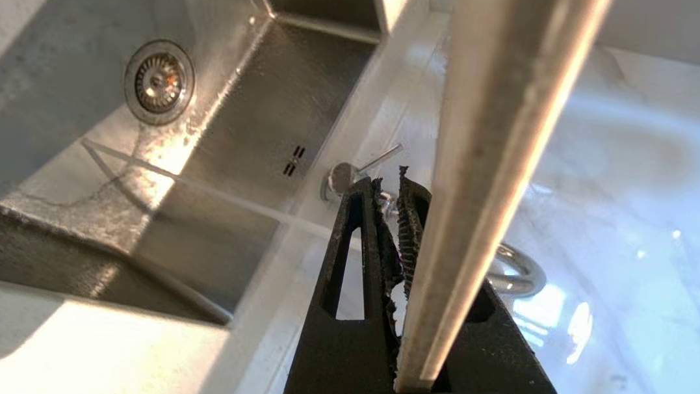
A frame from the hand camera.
dist the drain @ 158,82 to the point at 205,244:
23.6 centimetres
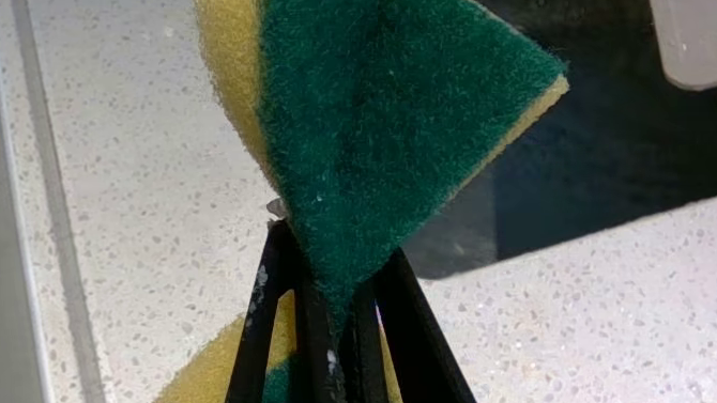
dist the point at 680,234 to the point at 562,300:
7.3 centimetres
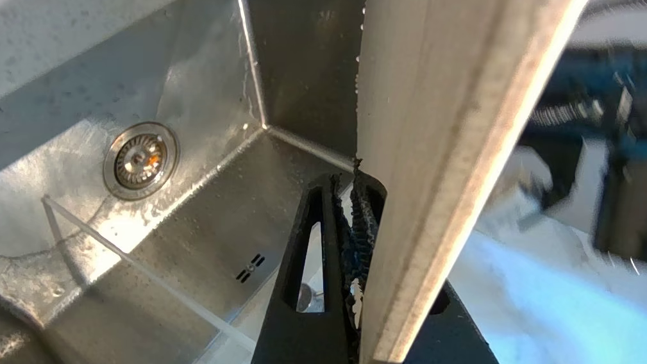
dist the round drain @ 140,160 to the point at 68,240:
13.8 centimetres
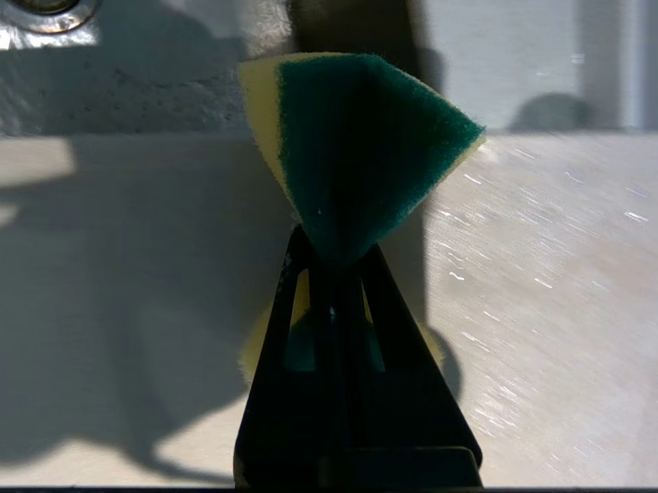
dist the point at 441,81 to the point at 38,26:
40.2 centimetres
